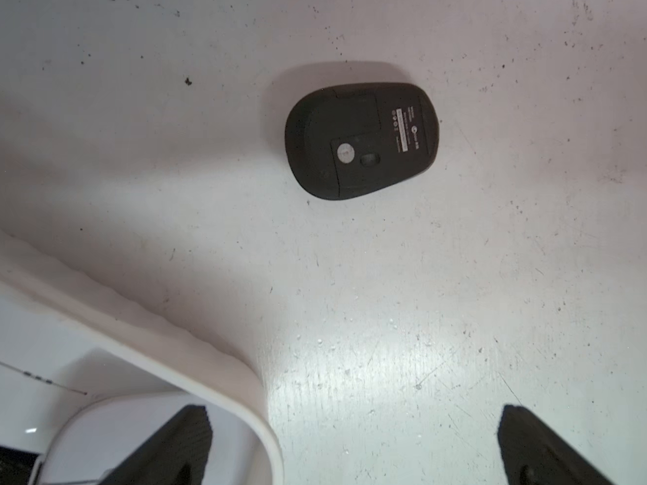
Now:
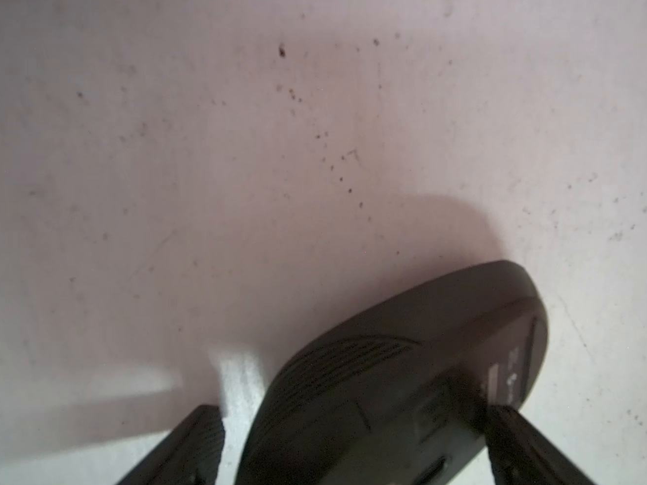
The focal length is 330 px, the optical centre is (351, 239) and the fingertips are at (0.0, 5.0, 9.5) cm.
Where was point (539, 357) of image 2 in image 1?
[434, 138]
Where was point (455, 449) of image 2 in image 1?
[383, 152]
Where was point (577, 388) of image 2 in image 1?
[473, 180]
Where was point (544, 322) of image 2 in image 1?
[434, 118]
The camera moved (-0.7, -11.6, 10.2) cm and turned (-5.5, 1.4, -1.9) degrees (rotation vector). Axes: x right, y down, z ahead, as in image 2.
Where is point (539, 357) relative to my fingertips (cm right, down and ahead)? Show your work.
In image 1: (434, 138)
Lens distortion: small
Corrected for the turn = (434, 138) rotated by (5.5, -1.4, 1.9) degrees = (432, 106)
Shift in y = 106 − 357 = -251 px
Pixels from centre = 106 − 239 = -133 px
Depth = (focal length × move down − pixels from centre × move ahead) / shift = (330 × (-11.6) − (-133) × 10.2) / (-251) = (-3828 − (-1356.6)) / (-251) = -2471.4 / (-251) = 9.8 cm
Right of the camera ≈ 5.6 cm
Down from the camera ≈ 3.3 cm
Offset = (right, down, depth) − fingertips = (5.6, 3.3, 9.8) − (0.0, 5.0, 9.5) = (5.6, -1.7, 0.3) cm
Between the fingers? no
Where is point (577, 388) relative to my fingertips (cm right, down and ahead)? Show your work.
In image 1: (473, 180)
Lens distortion: small
Corrected for the turn = (473, 180) rotated by (5.5, -1.4, 1.9) degrees = (469, 151)
Shift in y = 151 − 388 = -237 px
Pixels from centre = 151 − 239 = -88 px
Depth = (focal length × move down − pixels from centre × move ahead) / shift = (330 × (-11.6) − (-88) × 10.2) / (-237) = (-3828 − (-897.6)) / (-237) = -2930.4 / (-237) = 12.4 cm
Right of the camera ≈ 8.5 cm
Down from the camera ≈ 5.3 cm
Offset = (right, down, depth) − fingertips = (8.5, 5.3, 12.4) − (0.0, 5.0, 9.5) = (8.5, 0.3, 2.9) cm
Between the fingers? no
